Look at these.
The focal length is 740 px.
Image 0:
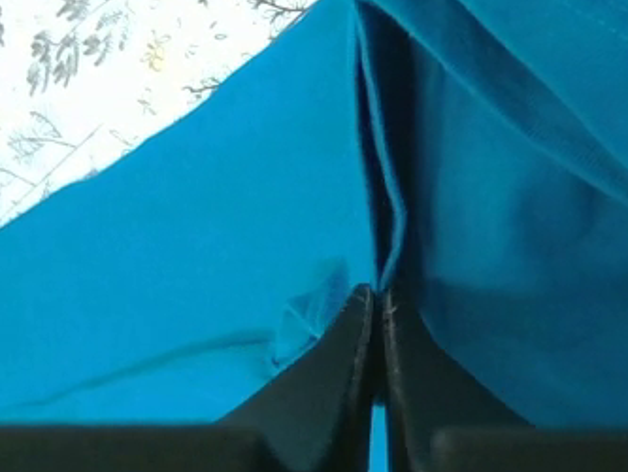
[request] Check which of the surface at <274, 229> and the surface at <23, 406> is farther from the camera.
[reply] The surface at <23, 406>.
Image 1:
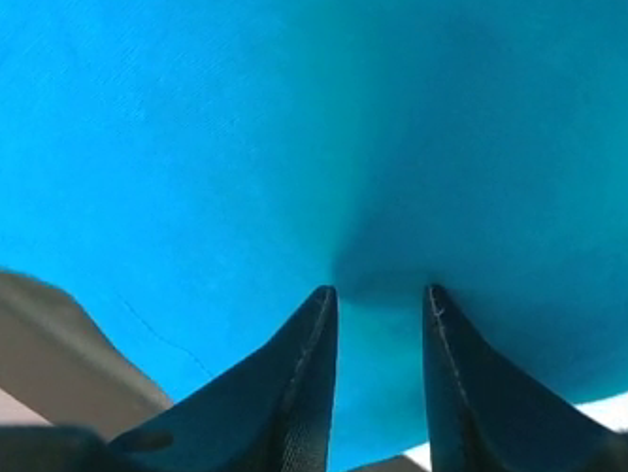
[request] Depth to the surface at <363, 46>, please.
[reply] 116mm.
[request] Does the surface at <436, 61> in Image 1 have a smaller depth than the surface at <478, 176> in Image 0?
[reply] Yes.
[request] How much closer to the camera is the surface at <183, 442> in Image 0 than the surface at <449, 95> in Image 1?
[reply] 80mm.
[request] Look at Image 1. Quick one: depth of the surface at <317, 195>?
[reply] 139mm.
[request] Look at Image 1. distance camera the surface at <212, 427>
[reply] 81mm.
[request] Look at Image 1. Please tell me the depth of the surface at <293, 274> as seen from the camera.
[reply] 157mm.
